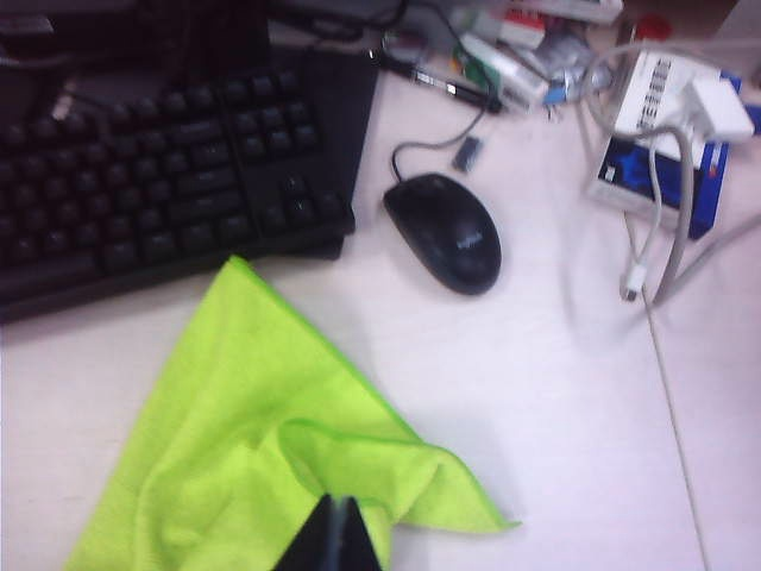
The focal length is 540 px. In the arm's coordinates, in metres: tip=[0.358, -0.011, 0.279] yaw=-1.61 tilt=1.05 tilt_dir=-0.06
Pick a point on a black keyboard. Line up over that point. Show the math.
Black keyboard: at (155, 168)
Where the gripper would land: below the image
Error right in the image ≈ -0.145 m
Error up in the image ≈ 0.238 m
Image right, in the arm's axes = (cos(yaw), sin(yaw)) = (cos(-1.61), sin(-1.61)) = (-0.039, -0.999)
Image up, in the arm's axes = (-sin(yaw), cos(yaw)) = (0.999, -0.039)
Move = error right × image right + error up × image up = -0.145 × (-0.039, -0.999) + 0.238 × (0.999, -0.039) = (0.243, 0.136) m
Target = tip + move = (0.358, -0.011) + (0.243, 0.136) = (0.601, 0.125) m
Length of the move = √(0.243² + 0.136²) = 0.278 m
Lined up to begin with (within 0.02 m)? 0.278 ≥ 0.02, so no
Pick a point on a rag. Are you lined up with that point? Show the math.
Rag: at (275, 439)
Where the gripper would land: below the image
Error right in the image ≈ -0.045 m
Error up in the image ≈ 0.066 m
Image right, in the arm's axes = (cos(yaw), sin(yaw)) = (cos(-1.61), sin(-1.61)) = (-0.039, -0.999)
Image up, in the arm's axes = (-sin(yaw), cos(yaw)) = (0.999, -0.039)
Move = error right × image right + error up × image up = -0.045 × (-0.039, -0.999) + 0.066 × (0.999, -0.039) = (0.068, 0.042) m
Target = tip + move = (0.358, -0.011) + (0.068, 0.042) = (0.426, 0.031) m
Length of the move = √(0.068² + 0.042²) = 0.080 m
Lined up (within 0.02 m)? 0.080 ≥ 0.02, so no
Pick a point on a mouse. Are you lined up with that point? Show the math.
Mouse: at (444, 231)
Where the gripper would land: below the image
Error right in the image ≈ 0.055 m
Error up in the image ≈ 0.217 m
Image right, in the arm's axes = (cos(yaw), sin(yaw)) = (cos(-1.61), sin(-1.61)) = (-0.039, -0.999)
Image up, in the arm's axes = (-sin(yaw), cos(yaw)) = (0.999, -0.039)
Move = error right × image right + error up × image up = 0.055 × (-0.039, -0.999) + 0.217 × (0.999, -0.039) = (0.215, -0.063) m
Target = tip + move = (0.358, -0.011) + (0.215, -0.063) = (0.573, -0.074) m
Length of the move = √(0.215² + (-0.063)²) = 0.224 m
Lined up (within 0.02 m)? 0.224 ≥ 0.02, so no
